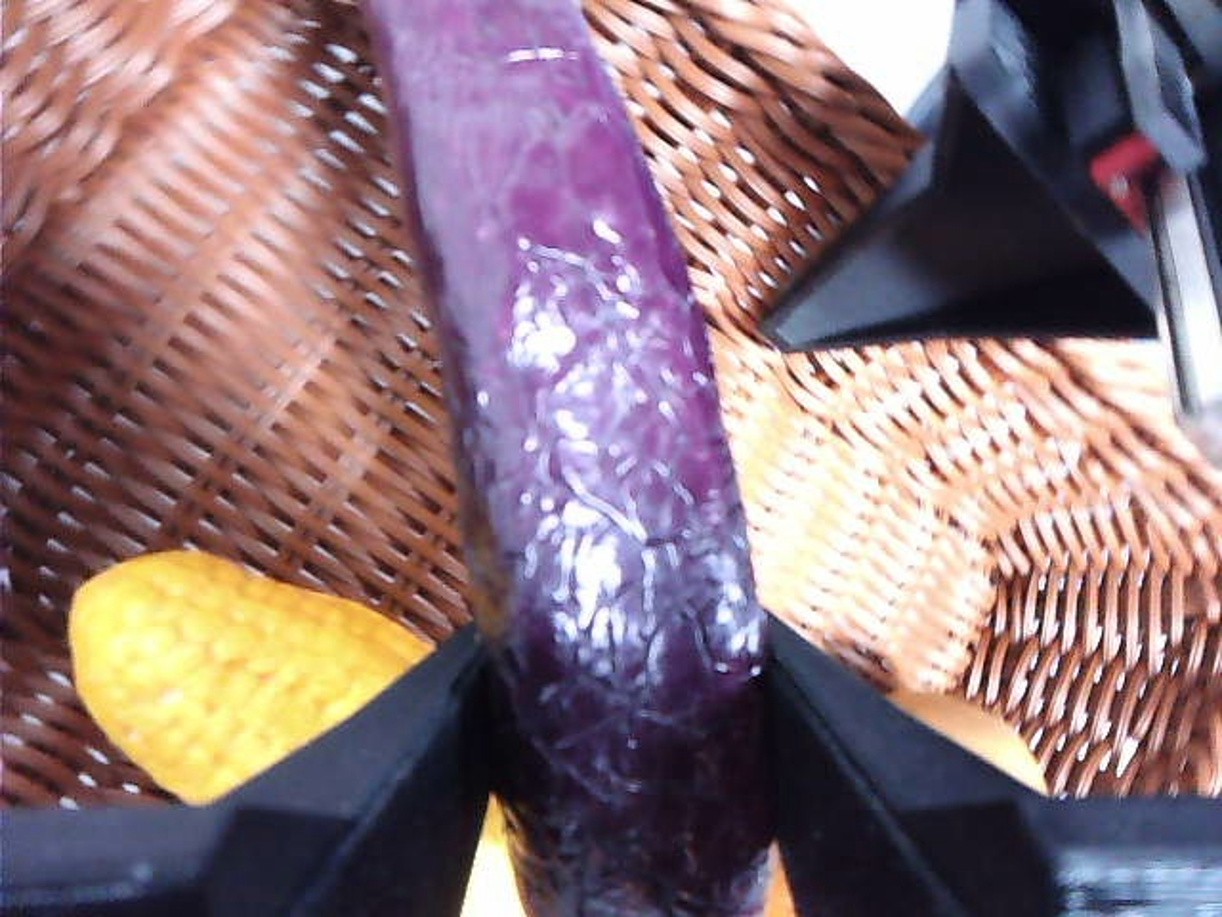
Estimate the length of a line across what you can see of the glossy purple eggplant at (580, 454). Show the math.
True size ≈ 2.8 cm
Opposite edges: (461, 476), (722, 429)
Apparent size = sqrt((722 - 461)^2 + (476 - 429)^2) = 265 px
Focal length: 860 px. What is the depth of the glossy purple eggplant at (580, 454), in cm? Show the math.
Distance from the camera = focal length * true size / apparent size = 860 * 2.8 / 265 = 9.1 cm
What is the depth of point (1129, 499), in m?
0.22
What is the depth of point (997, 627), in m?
0.24
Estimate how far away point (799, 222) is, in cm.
20.9
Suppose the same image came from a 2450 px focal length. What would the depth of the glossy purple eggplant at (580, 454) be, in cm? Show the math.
Distance from the camera = focal length * true size / apparent size = 2450 * 2.8 / 265 = 25.9 cm
